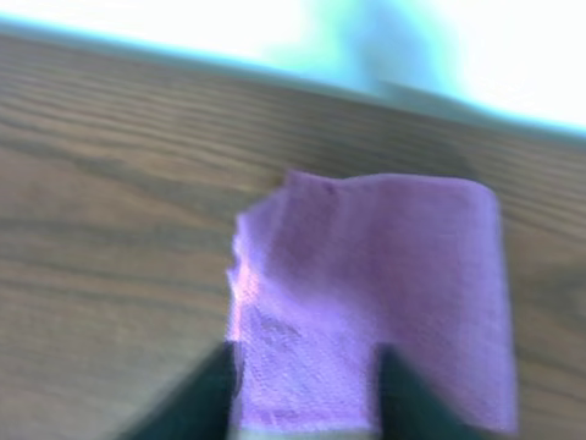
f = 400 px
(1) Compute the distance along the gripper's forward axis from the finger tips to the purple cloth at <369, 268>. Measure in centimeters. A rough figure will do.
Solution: 10 centimeters
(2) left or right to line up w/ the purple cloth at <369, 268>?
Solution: right
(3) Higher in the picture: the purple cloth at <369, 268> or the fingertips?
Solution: the purple cloth at <369, 268>
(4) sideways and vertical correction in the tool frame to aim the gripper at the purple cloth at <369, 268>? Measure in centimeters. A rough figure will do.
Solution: right 3 centimeters / down 4 centimeters
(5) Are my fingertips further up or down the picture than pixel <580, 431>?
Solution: up
